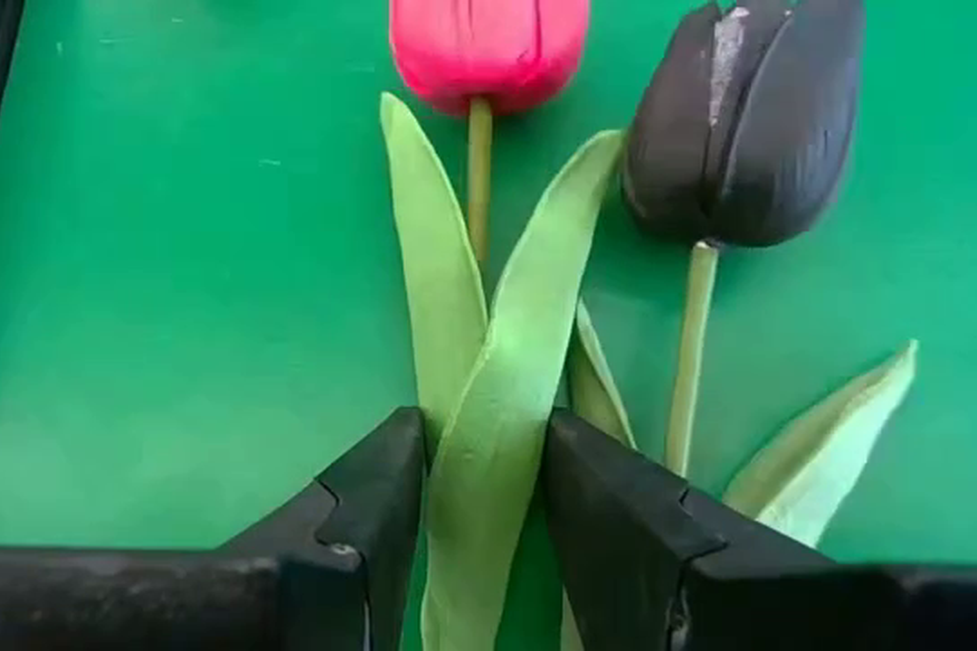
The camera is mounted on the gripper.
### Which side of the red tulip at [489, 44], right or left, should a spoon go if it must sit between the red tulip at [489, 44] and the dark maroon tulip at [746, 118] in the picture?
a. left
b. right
b

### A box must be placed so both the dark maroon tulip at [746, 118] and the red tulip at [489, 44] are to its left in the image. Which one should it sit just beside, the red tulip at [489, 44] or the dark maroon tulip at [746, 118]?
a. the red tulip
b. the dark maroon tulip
b

